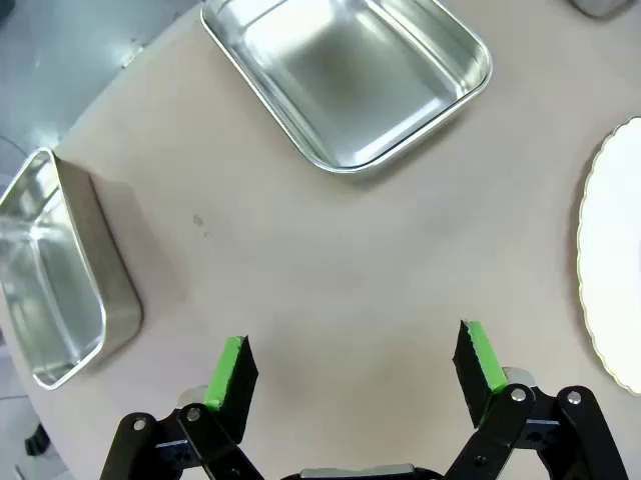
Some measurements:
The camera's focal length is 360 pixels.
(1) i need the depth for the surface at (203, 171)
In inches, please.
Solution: The camera is 10.3 inches from the surface at (203, 171).
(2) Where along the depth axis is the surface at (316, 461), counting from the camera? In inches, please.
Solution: Approximately 9.1 inches.
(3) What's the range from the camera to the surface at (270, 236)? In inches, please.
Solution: It's 9.8 inches away.
